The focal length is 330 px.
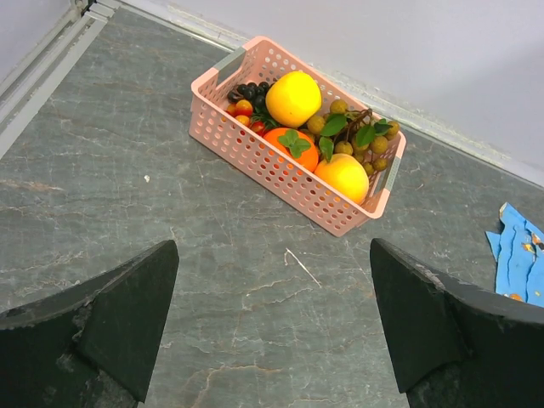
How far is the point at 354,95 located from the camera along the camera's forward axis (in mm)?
695

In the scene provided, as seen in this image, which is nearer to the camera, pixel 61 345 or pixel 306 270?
pixel 61 345

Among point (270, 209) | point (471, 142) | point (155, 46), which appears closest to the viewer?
point (270, 209)

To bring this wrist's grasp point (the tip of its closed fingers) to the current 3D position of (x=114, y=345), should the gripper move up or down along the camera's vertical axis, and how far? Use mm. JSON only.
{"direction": "down", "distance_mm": 20}

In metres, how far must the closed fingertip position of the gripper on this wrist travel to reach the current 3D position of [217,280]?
0.256

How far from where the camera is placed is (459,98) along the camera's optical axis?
71.0cm

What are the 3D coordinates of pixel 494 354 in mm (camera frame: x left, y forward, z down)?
(-42, 64, 29)

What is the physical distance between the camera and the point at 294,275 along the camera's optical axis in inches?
16.88

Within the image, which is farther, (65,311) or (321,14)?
(321,14)

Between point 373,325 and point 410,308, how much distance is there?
0.367 meters

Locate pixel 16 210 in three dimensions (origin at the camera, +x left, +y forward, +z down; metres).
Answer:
(0.271, 0.341, 0.007)

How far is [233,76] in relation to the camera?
1.694ft

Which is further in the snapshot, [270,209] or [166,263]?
[270,209]

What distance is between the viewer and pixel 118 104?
0.462 m

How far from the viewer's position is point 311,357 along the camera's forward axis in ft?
1.254

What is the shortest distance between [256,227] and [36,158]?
0.271 meters

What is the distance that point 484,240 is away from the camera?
630 mm

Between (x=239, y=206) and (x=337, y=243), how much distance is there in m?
0.154

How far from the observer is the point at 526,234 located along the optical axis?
2.225ft

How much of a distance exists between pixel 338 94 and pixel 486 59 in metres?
0.332

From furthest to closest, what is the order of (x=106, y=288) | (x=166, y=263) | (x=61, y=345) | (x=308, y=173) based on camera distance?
(x=308, y=173)
(x=166, y=263)
(x=106, y=288)
(x=61, y=345)

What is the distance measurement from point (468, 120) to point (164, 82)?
2.167ft

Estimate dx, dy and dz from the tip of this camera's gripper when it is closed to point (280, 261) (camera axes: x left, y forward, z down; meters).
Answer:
(-0.006, 0.282, 0.056)

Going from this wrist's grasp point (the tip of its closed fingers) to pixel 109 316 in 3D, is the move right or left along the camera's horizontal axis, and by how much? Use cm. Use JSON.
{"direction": "left", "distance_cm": 4.2}

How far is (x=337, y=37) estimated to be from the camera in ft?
2.070

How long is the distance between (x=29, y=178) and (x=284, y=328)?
1.092 feet

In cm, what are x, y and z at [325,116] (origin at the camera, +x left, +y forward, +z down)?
(-7.3, 50.6, -13.2)
